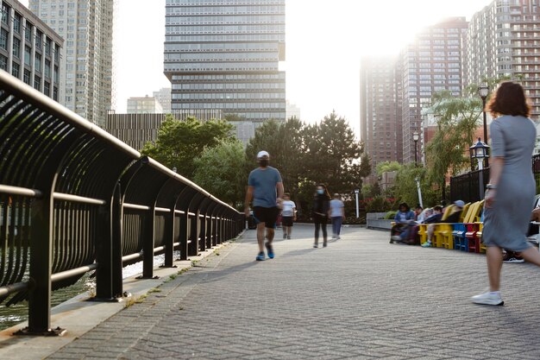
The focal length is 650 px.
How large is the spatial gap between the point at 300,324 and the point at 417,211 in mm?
22389

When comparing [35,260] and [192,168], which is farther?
[192,168]

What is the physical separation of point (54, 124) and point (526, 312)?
12.8ft

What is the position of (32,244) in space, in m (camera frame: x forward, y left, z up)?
(3.93, 1.43, -0.39)

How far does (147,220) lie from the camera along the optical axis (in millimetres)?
7355

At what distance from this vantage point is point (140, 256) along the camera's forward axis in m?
7.04

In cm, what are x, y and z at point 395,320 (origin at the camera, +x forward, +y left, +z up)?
(487, -94, -105)

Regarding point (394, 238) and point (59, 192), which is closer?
point (59, 192)

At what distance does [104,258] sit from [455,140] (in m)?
39.9

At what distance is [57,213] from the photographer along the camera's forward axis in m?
4.38

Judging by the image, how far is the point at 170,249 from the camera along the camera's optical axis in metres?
8.91

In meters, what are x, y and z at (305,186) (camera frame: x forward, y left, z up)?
(67.56, -3.71, -0.63)

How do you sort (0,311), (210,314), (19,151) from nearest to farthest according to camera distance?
(19,151) → (210,314) → (0,311)

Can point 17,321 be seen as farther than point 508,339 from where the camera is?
Yes

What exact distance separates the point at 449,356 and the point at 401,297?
8.78 ft

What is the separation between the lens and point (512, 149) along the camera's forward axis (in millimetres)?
5594

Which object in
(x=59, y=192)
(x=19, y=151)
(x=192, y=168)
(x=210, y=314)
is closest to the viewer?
(x=19, y=151)

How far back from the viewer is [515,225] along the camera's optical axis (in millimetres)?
5504

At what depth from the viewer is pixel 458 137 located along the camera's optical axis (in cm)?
4278

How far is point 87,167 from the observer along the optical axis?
16.0 ft

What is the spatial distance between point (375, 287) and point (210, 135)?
69.8 metres

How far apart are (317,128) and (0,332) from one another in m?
66.8

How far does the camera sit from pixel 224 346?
12.8 ft
